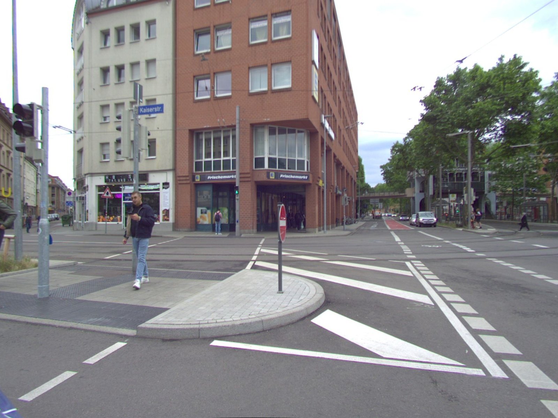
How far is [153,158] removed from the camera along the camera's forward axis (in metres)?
25.7

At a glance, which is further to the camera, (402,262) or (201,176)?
(201,176)

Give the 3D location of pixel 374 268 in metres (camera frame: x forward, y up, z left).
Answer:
(8.79, -1.44, -2.34)

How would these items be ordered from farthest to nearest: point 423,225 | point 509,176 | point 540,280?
point 509,176, point 423,225, point 540,280

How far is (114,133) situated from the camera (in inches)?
1041

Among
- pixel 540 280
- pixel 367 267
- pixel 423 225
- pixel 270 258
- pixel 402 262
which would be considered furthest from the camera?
pixel 423 225

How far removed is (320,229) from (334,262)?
1988 centimetres

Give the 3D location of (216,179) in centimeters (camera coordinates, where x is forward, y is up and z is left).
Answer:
(2450, 201, 450)

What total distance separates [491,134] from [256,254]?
103 ft

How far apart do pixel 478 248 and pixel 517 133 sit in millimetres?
22992

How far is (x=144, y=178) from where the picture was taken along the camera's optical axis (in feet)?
83.9

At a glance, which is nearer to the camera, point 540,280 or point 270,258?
point 540,280

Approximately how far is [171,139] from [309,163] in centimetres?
1038

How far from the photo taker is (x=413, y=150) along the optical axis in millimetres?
64538

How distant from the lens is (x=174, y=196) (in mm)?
25253

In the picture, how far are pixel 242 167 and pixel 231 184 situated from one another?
264 cm

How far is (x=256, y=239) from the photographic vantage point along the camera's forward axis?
2069cm

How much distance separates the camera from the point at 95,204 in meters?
27.0

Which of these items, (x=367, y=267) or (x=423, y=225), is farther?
(x=423, y=225)

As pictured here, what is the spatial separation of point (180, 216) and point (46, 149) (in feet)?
64.5

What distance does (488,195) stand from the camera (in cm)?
7062

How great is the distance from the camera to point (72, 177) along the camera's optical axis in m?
31.1

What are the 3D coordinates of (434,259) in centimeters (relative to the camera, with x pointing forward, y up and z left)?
(1085, -149, -466)
